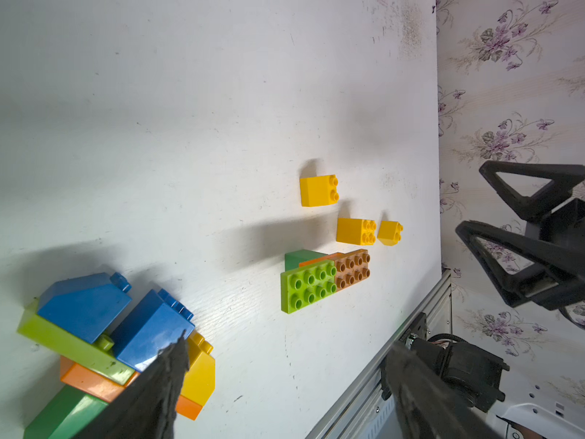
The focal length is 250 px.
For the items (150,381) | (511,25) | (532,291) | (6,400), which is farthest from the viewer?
(511,25)

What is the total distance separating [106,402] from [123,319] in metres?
0.046

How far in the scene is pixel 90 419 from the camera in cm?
14.0

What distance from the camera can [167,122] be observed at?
18.7cm

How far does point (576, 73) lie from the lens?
49.7 centimetres

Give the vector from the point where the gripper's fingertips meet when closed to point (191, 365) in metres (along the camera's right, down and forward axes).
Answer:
(-0.072, 0.050, 0.083)

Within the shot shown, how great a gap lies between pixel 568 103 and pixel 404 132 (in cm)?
35.5

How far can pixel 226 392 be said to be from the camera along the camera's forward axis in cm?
23.6

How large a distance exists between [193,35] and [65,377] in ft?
0.769

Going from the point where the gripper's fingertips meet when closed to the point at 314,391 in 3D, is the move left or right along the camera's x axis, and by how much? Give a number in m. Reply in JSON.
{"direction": "right", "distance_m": 0.030}

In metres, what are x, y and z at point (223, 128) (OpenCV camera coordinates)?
(-0.062, -0.076, 0.219)

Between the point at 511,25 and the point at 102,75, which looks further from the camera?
the point at 511,25

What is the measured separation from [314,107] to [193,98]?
0.152 meters

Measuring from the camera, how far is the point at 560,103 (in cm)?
52.0

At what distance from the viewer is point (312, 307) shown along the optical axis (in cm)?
31.6

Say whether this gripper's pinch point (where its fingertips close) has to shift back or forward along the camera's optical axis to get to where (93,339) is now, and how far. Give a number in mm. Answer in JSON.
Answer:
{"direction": "forward", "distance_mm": 43}

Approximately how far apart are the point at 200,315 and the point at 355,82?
13.66 inches

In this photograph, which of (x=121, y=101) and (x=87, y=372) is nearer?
(x=87, y=372)

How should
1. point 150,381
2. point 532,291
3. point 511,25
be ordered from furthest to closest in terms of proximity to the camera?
point 511,25, point 532,291, point 150,381

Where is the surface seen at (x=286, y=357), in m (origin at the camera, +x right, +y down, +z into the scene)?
(-0.007, 0.151, 0.289)

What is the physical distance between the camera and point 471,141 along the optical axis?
633 mm

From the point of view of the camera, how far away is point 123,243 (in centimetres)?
17.2

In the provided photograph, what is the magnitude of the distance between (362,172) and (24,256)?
0.370 meters

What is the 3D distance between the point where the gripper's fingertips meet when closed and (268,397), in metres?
0.225

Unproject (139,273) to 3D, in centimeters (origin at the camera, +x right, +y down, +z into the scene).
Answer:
(-11.3, 3.7, 18.0)

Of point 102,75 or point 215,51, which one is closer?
point 102,75

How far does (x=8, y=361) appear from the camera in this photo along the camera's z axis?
0.451ft
